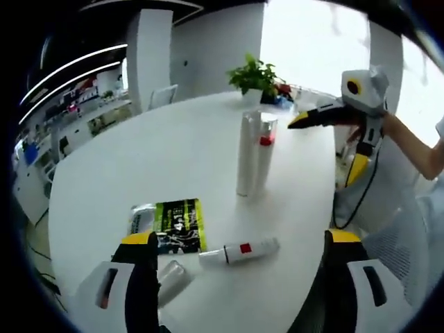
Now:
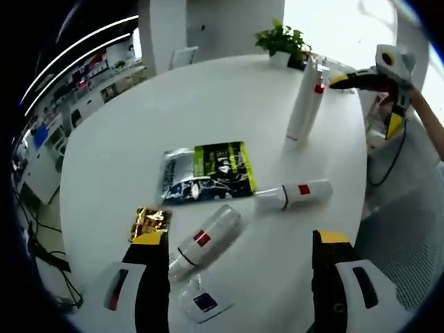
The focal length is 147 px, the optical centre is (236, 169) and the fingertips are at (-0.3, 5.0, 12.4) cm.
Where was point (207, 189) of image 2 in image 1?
[163, 245]
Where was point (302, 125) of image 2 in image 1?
[250, 182]
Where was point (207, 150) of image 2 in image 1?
[166, 208]
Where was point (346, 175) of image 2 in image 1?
[304, 225]
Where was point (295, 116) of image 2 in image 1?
[240, 175]
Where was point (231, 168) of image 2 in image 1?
[184, 225]
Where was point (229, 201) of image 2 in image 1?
[181, 256]
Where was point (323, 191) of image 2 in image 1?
[268, 248]
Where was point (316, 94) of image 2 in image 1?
[263, 147]
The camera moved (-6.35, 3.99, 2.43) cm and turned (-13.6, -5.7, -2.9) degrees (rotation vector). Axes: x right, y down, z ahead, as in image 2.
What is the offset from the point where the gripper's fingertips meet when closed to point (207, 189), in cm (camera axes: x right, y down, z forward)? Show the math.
Same point in image 1: (163, 245)
Lens distortion: too large to triangulate
Depth ≈ 21.6 cm
Right of the camera = (x − centre x) × depth ÷ focal length = (207 − 236) × 21.6 ÷ 147 = -4.3 cm
Down from the camera = (y − centre y) × depth ÷ focal length = (189 − 169) × 21.6 ÷ 147 = 2.9 cm
From the fingertips = (right, down, depth) − fingertips = (-4.3, 2.9, 21.6) − (-0.3, 5.0, 12.4) = (-4.0, -2.1, 9.2) cm
Would the fingertips close on that exact spot? no
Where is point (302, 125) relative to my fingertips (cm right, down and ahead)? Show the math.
Same point in image 1: (250, 182)
Lens distortion: too large to triangulate
Depth ≈ 22.0 cm
Right of the camera ≈ 11.0 cm
Down from the camera ≈ -7.5 cm
From the fingertips = (right, down, depth) − fingertips = (11.0, -7.5, 22.0) − (-0.3, 5.0, 12.4) = (11.3, -12.5, 9.6) cm
Would the fingertips close on that exact spot? no
